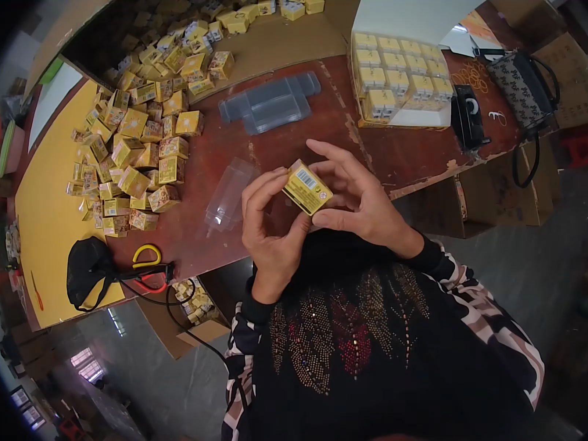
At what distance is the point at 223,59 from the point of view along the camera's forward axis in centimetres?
35.1

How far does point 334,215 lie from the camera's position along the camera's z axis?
0.780 ft

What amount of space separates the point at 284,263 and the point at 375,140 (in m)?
0.299

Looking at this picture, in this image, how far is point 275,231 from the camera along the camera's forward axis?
324mm

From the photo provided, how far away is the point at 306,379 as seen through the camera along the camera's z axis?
0.196m

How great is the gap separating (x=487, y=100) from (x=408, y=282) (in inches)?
22.82

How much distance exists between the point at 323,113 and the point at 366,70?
0.123 meters

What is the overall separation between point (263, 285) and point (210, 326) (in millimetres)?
700

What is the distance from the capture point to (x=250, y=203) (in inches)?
9.12

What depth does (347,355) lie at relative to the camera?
0.204m

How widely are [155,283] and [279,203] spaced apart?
0.357 m

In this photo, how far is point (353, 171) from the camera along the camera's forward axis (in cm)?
24.2

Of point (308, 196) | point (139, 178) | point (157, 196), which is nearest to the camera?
point (308, 196)

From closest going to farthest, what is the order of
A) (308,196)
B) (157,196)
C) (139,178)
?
(308,196) < (139,178) < (157,196)

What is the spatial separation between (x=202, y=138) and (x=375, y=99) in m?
0.337

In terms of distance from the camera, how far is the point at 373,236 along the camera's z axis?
0.241 meters

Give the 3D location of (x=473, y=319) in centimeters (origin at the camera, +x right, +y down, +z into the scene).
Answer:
(18.8, 10.7, 16.6)

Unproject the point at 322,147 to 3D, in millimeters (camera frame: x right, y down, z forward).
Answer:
(31, -80, 239)

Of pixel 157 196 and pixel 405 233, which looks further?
pixel 157 196

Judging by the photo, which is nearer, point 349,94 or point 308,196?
point 308,196

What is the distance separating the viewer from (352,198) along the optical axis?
29.9 cm

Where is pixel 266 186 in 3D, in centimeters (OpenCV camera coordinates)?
(-2.8, -3.5, 22.6)

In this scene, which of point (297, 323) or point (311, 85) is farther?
point (311, 85)
